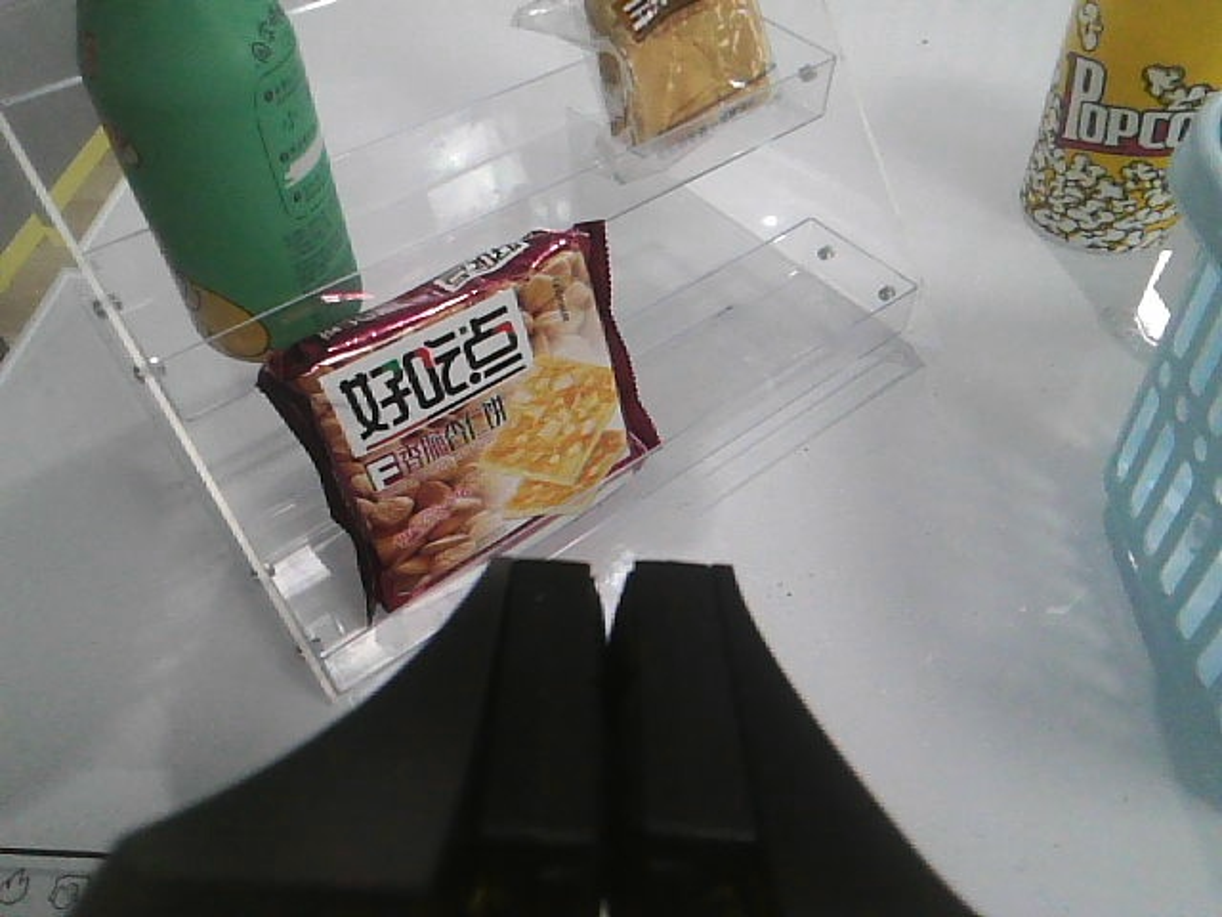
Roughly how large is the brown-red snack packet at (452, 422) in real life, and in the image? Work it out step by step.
Actual span ≈ 13.7 cm
Endpoints: (324, 486), (621, 339)
Span in the image = sqrt((621 - 324)^2 + (486 - 339)^2) = 331 px
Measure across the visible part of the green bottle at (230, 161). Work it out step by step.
Actual span ≈ 6.2 cm
Endpoints: (134, 189), (321, 136)
Span in the image = sqrt((321 - 134)^2 + (189 - 136)^2) = 194 px
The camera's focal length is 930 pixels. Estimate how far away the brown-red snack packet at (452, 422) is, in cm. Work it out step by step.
Depth = focal length * actual span / span in the image = 930 * 13.7 / 331 = 38.5 cm
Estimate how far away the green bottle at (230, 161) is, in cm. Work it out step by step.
Depth = focal length * actual span / span in the image = 930 * 6.2 / 194 = 29.7 cm
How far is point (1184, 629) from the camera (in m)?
0.36
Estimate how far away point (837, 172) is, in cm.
61.6
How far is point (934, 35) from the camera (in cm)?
73.3
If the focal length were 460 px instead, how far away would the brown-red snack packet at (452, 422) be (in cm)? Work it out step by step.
Depth = focal length * actual span / span in the image = 460 * 13.7 / 331 = 19.0 cm
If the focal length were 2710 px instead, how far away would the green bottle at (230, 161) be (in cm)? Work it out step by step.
Depth = focal length * actual span / span in the image = 2710 * 6.2 / 194 = 86.6 cm
